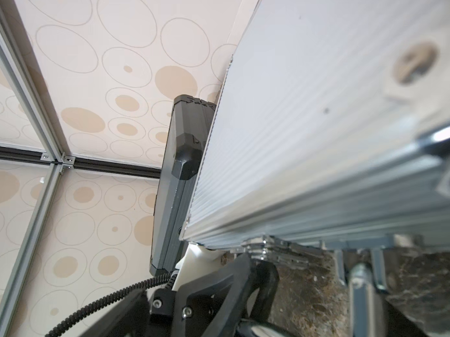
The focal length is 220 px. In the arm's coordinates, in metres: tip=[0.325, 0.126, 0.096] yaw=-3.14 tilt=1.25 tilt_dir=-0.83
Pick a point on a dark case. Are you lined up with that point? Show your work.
Dark case: at (179, 184)
Where the gripper would land, going straight down: (384, 288)
Gap right in the picture ~ -0.245 m
Gap up in the picture ~ 0.111 m
Picture right, in the arm's axes = (cos(yaw), sin(yaw)) = (cos(-3.14), sin(-3.14)) = (-1.000, -0.002)
Picture up, in the arm's axes = (-sin(yaw), cos(yaw)) = (0.002, -1.000)
Move = gap right * picture right + gap up * picture up = -0.245 * (-1.000, -0.002) + 0.111 * (0.002, -1.000) = (0.245, -0.111) m
Goal = tip + move = (0.325, 0.126) + (0.245, -0.111) = (0.570, 0.015) m
Distance to move = sqrt(0.245**2 + (-0.111)**2) = 0.269 m
Lined up (within 0.02 m)? 0.269 >= 0.02, so no
